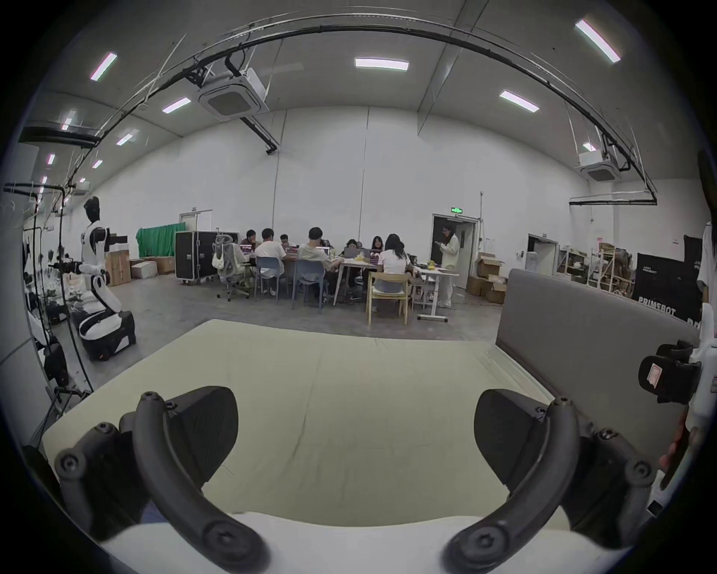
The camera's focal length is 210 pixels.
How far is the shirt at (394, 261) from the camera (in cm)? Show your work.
Physical size ≈ 38.9 cm
Opposite edges: (378, 260), (406, 263)
Size in pixels = √((406 − 378)² + (263 − 260)²) = 28 px
Distance = focal length × physical size / size in pixels = 210 × 38.9 / 28 = 291.8 cm
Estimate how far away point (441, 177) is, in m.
5.390
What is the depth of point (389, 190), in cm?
552.0
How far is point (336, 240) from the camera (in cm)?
582.2
